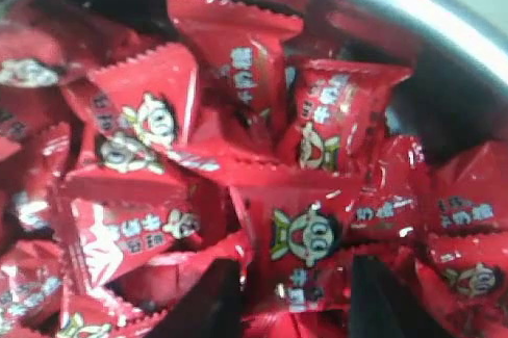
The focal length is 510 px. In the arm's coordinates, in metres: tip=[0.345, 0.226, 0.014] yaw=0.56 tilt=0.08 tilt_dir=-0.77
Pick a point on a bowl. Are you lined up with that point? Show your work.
Bowl: pixel (475, 89)
Spot straight below the gripper: (296, 293)
Error right in the picture ≈ 0.036 m
Error up in the picture ≈ 0.048 m
Picture right, in the arm's axes = (cos(yaw), sin(yaw)) = (cos(0.56), sin(0.56)) = (0.847, 0.531)
Picture up, in the arm's axes = (-sin(yaw), cos(yaw)) = (-0.531, 0.847)
Move = error right · picture right + error up · picture up = 0.036 · (0.847, 0.531) + 0.048 · (-0.531, 0.847) = (0.005, 0.060) m
Target = tip + move = (0.345, 0.226) + (0.005, 0.060) = (0.350, 0.286) m
Distance to move = √(0.005² + 0.060²) = 0.060 m
Lined up (within 0.02 m)? 0.060 ≥ 0.02, so no
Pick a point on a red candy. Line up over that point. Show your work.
Red candy: pixel (344, 96)
Spot straight below the gripper: (296, 293)
Error right in the picture ≈ 0.010 m
Error up in the picture ≈ 0.043 m
Picture right, in the arm's axes = (cos(yaw), sin(yaw)) = (cos(0.56), sin(0.56)) = (0.847, 0.531)
Picture up, in the arm's axes = (-sin(yaw), cos(yaw)) = (-0.531, 0.847)
Move = error right · picture right + error up · picture up = 0.010 · (0.847, 0.531) + 0.043 · (-0.531, 0.847) = (-0.014, 0.042) m
Target = tip + move = (0.345, 0.226) + (-0.014, 0.042) = (0.331, 0.268) m
Distance to move = √((-0.014)² + 0.042²) = 0.044 m
Lined up already (within 0.02 m)? 0.044 ≥ 0.02, so no
